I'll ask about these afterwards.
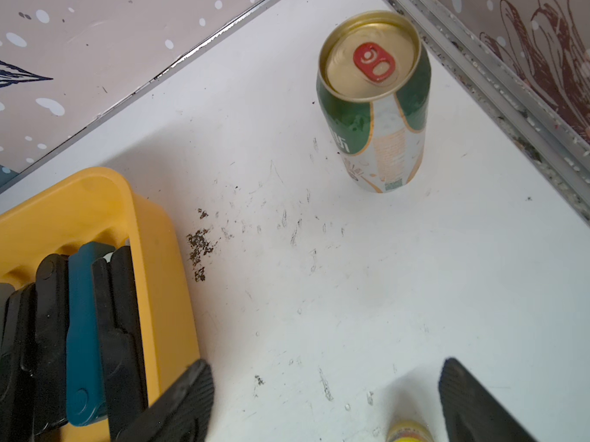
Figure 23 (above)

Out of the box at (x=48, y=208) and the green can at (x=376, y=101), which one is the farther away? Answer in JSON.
{"answer": "box"}

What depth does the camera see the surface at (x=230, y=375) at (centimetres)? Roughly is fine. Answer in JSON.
{"answer_cm": 25}

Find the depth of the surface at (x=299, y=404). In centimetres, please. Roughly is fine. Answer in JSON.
{"answer_cm": 23}

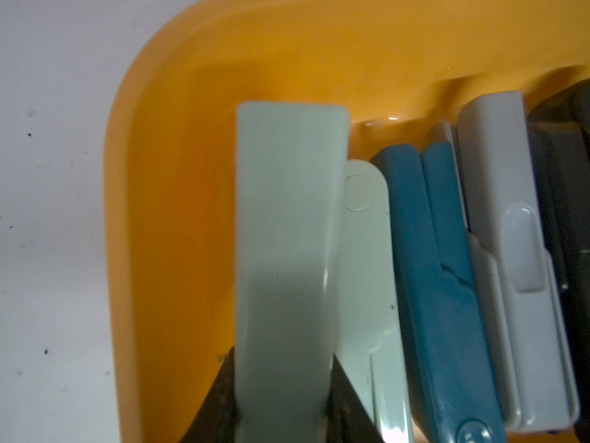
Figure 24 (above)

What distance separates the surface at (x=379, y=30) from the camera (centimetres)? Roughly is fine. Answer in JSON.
{"answer_cm": 9}

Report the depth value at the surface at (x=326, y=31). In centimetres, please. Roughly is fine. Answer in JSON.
{"answer_cm": 9}

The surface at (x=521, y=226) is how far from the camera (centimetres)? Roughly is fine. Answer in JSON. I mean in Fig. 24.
{"answer_cm": 11}

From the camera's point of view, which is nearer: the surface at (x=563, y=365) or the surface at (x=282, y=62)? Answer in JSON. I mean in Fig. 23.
{"answer": "surface at (x=563, y=365)"}

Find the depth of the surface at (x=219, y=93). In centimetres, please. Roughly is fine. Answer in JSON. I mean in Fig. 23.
{"answer_cm": 34}

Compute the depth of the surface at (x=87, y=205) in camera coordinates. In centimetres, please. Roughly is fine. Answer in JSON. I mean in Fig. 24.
{"answer_cm": 14}

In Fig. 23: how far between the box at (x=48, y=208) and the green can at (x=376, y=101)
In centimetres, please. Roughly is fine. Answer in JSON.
{"answer_cm": 29}

